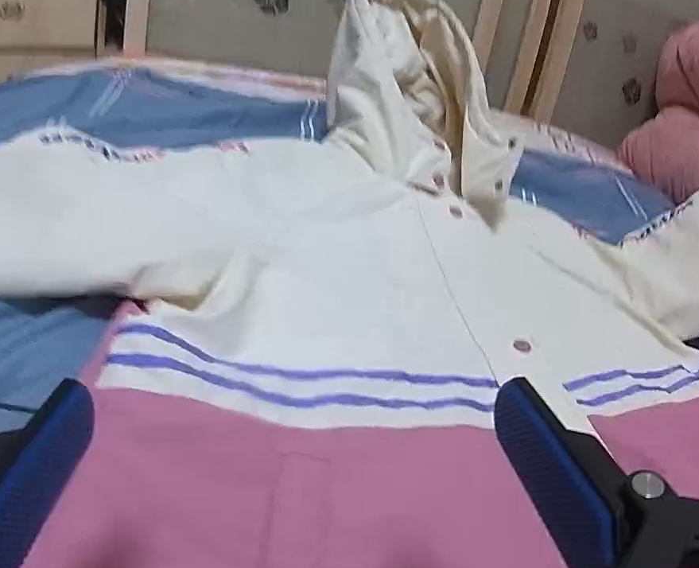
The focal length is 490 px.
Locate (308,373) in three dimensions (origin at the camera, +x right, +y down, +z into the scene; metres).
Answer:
(-0.023, 0.051, 0.278)

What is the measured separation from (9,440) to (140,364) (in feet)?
0.52

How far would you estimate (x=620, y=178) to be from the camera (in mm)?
872

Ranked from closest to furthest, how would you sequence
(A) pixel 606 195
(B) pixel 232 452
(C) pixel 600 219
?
(B) pixel 232 452
(C) pixel 600 219
(A) pixel 606 195

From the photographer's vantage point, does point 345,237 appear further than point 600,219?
No

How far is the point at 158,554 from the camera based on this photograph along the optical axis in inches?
6.27

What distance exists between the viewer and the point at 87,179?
0.32 meters

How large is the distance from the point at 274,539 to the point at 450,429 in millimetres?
128

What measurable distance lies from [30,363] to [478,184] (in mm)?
463

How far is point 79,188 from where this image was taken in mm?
311

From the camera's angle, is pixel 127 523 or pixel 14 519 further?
pixel 127 523

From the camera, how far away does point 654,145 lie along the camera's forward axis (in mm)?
964

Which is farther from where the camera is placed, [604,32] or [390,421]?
[604,32]

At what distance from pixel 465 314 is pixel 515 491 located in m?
0.16

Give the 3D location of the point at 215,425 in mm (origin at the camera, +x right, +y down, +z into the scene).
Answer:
(-61, 67, 216)

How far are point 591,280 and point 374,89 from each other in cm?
32.3

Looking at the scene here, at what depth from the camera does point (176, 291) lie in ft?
0.92

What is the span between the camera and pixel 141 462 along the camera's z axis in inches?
7.48

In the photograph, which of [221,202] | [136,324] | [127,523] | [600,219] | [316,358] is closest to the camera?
[127,523]

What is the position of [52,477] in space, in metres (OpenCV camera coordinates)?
(-0.062, 0.043, 0.085)

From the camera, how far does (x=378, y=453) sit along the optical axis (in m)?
0.25

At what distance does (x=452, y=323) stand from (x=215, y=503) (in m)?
0.23

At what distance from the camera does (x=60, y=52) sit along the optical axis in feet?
2.96
